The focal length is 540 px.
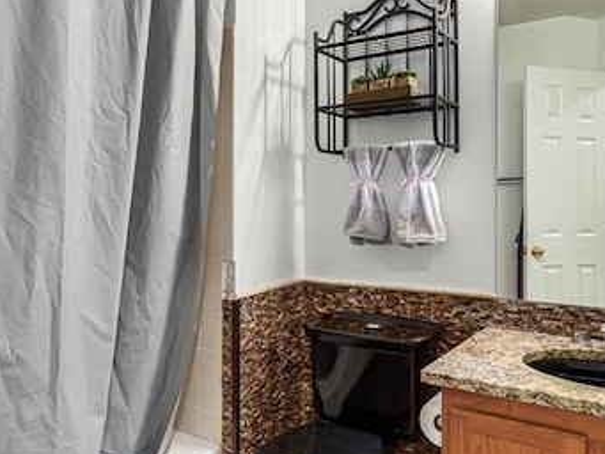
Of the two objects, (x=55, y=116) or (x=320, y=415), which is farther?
(x=320, y=415)

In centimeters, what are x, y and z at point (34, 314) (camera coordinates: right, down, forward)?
(-70, 23, 144)

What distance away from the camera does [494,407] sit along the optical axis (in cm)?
136

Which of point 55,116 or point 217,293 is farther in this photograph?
point 217,293

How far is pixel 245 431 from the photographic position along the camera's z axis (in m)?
2.02

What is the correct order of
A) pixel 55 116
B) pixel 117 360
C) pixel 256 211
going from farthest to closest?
pixel 256 211 → pixel 117 360 → pixel 55 116

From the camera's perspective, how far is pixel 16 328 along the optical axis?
1414mm

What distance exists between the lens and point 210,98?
188 centimetres

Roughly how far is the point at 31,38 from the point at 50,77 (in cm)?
11

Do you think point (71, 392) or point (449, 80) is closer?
point (71, 392)

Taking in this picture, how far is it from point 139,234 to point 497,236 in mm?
1231

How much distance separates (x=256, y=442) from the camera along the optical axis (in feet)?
6.78

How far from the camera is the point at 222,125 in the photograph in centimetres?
201

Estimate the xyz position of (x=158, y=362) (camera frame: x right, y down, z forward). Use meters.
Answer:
(-0.48, 0.45, 1.84)

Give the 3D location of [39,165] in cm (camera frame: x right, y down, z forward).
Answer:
(-69, -16, 143)

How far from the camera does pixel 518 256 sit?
1837 mm

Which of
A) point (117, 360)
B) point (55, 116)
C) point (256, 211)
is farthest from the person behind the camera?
point (256, 211)

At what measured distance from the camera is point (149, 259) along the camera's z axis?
5.81 ft

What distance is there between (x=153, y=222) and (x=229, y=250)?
0.33 m

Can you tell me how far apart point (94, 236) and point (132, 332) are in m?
0.36

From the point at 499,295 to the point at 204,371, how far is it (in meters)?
1.11

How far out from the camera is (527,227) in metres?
1.83

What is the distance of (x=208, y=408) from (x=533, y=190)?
4.63 feet
